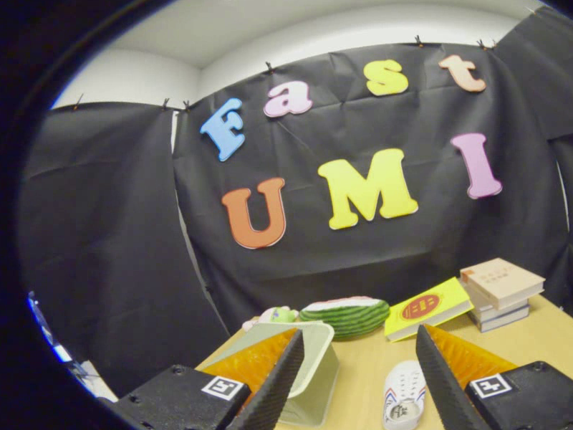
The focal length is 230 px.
Question: Report the depth value at the yellow book at pixel x=429, y=308. Use millimeters. No need to be exact.
Answer: The camera is 514 millimetres from the yellow book at pixel x=429, y=308.

Question: Measure how much further back the small green toy at pixel x=275, y=317 is relative to the spot at pixel x=440, y=299. Use millimeters. No need to be exact.
Answer: The small green toy at pixel x=275, y=317 sits 200 millimetres further back.

Question: farther from camera: the spot at pixel x=229, y=274 or the watermelon slice at pixel x=347, y=314?
Answer: The spot at pixel x=229, y=274.

